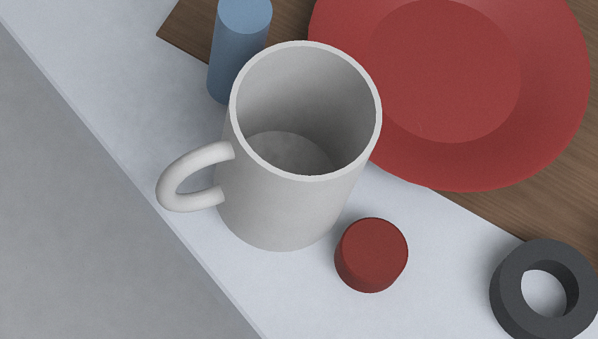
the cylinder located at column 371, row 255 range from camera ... 25 inches
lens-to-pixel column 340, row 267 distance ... 25 inches
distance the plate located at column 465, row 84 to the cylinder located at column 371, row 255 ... 5 inches
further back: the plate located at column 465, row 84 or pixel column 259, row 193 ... the plate located at column 465, row 84
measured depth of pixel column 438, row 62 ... 27 inches
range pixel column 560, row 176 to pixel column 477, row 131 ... 2 inches
